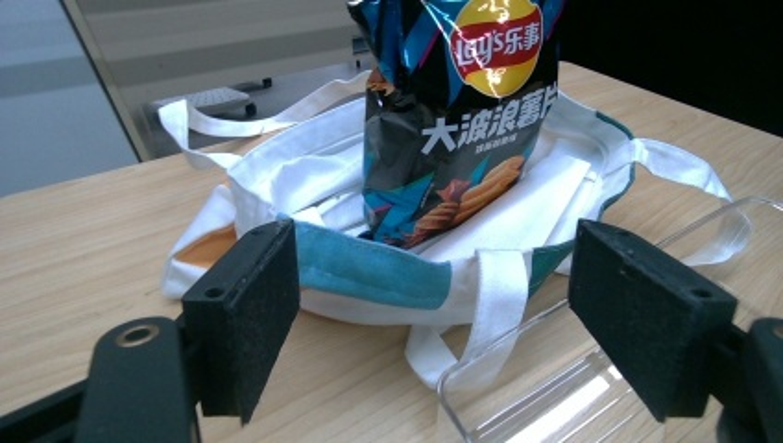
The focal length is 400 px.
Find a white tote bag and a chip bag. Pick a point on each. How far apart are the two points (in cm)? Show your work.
White tote bag: pixel (370, 277), depth ≈ 19.6 cm
Chip bag: pixel (462, 111), depth ≈ 22.3 cm
Offset across the image ≈ 10.2 cm
Depth offset = 22.3 - 19.6 = 2.7 cm
Total distance = √(offset across the image² + depth offset²) = √(10.2² + 2.7²) = 10.6 cm
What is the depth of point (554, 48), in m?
0.244
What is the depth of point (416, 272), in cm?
19.2
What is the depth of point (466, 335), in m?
0.265
